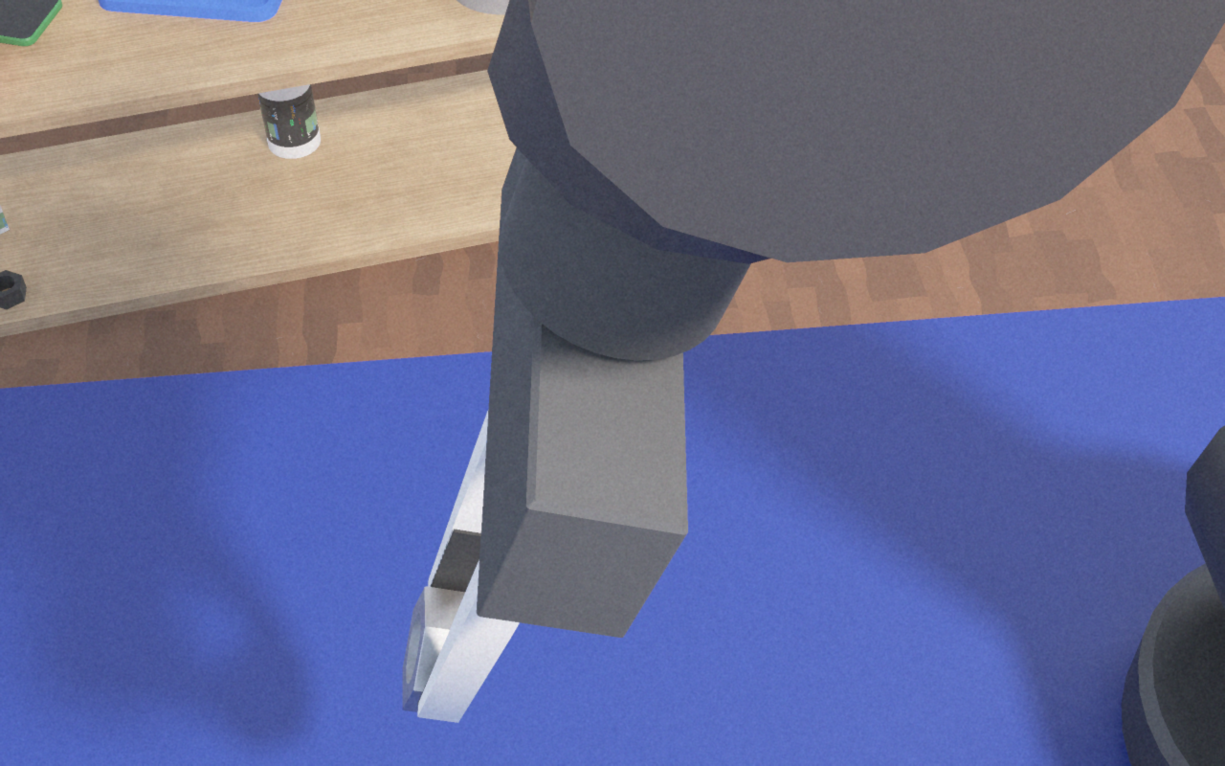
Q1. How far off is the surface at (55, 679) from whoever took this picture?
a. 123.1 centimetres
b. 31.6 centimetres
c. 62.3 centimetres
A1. c.

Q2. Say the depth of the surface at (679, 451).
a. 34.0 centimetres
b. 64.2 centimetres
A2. a.

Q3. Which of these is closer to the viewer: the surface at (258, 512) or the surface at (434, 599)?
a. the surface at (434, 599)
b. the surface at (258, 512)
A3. a.

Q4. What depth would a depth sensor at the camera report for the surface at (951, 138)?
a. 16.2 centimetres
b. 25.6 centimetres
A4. b.

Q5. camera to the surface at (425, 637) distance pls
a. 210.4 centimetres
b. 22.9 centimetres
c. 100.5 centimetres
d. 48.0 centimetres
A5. d.

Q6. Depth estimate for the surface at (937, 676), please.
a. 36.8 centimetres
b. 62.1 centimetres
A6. b.

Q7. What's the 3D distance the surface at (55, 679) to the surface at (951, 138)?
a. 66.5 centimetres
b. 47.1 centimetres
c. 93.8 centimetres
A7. b.

